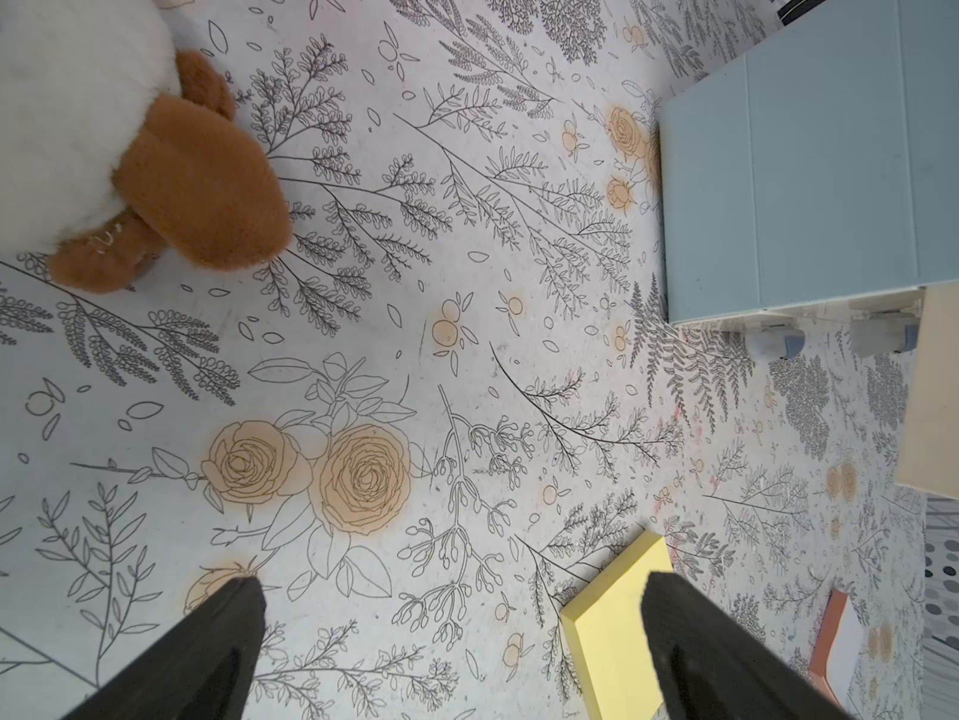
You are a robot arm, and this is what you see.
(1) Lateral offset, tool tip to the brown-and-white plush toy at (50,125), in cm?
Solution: 8.9cm left
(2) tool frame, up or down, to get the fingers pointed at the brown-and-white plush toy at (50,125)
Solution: up
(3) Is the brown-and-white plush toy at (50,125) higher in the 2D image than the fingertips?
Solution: yes
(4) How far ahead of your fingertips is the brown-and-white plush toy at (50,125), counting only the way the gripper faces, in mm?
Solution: roughly 42mm
